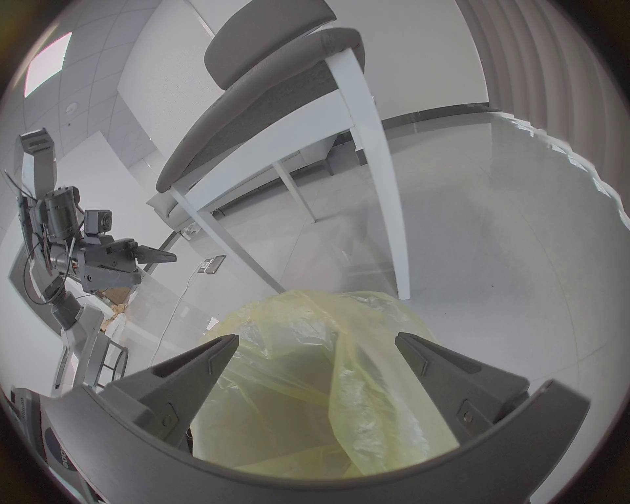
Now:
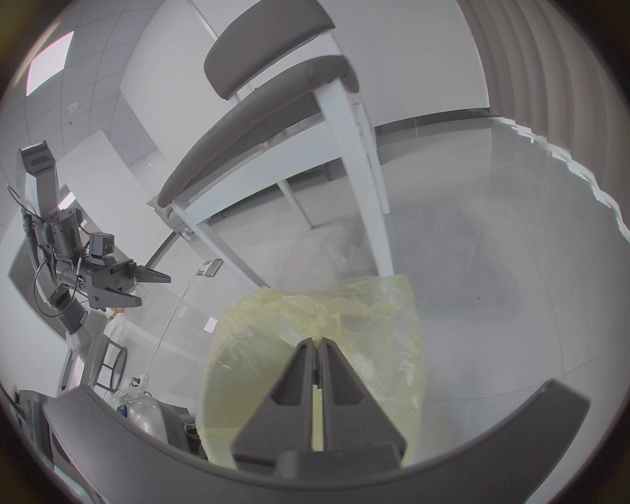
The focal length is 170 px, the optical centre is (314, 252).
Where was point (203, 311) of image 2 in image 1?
[204, 310]
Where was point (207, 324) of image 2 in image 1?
[209, 323]
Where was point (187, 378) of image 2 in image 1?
hidden
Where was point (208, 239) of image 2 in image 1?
[209, 228]
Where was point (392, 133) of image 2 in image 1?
[391, 129]
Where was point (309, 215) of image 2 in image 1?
[313, 209]
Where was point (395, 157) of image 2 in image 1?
[397, 151]
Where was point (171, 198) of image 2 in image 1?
[170, 182]
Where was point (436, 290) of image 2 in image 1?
[447, 279]
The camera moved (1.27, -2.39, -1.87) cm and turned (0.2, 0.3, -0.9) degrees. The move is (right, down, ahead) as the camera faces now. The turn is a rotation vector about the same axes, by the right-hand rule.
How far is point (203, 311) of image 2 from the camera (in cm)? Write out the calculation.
Same point in image 1: (204, 310)
Lens distortion: too large to triangulate
Depth ≈ 72.3 cm
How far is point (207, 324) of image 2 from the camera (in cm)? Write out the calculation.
Same point in image 1: (209, 323)
Lens distortion: too large to triangulate
Depth ≈ 64.4 cm
